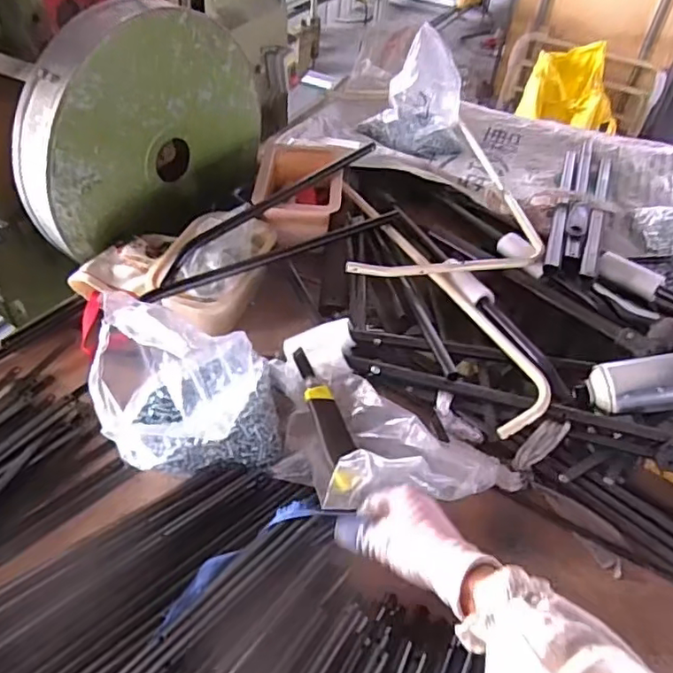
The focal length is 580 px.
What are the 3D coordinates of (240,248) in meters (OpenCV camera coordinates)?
(-0.138, -0.126, 0.825)

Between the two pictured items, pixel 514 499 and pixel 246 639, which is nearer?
pixel 246 639

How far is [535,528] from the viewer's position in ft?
2.113

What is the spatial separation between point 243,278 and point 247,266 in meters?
0.021

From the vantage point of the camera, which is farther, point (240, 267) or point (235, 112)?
point (235, 112)

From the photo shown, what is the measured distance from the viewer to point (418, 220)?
0.946 m

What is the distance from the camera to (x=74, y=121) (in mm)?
745

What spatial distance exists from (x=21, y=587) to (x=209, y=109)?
0.726 metres

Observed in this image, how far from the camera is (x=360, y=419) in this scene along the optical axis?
68.0 cm

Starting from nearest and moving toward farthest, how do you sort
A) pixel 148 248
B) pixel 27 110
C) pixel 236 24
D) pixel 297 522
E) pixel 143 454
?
1. pixel 297 522
2. pixel 143 454
3. pixel 27 110
4. pixel 148 248
5. pixel 236 24

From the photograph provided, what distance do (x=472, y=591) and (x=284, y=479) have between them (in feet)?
0.886

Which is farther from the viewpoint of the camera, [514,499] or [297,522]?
[514,499]

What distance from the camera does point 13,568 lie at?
0.572m

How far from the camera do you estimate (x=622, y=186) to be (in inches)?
45.98

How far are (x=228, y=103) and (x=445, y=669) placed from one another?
34.13 inches

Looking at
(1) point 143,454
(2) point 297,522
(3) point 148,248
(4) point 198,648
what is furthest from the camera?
(3) point 148,248

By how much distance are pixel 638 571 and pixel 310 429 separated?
0.383 m

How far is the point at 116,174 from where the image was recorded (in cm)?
83.4

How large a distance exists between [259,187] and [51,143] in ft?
1.018

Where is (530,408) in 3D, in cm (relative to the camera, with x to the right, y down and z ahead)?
(22.9, 8.5, 67.8)

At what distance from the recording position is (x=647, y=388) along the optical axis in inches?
26.23

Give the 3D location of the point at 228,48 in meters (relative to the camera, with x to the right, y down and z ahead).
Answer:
(-0.172, -0.456, 0.911)

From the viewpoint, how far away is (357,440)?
669 mm
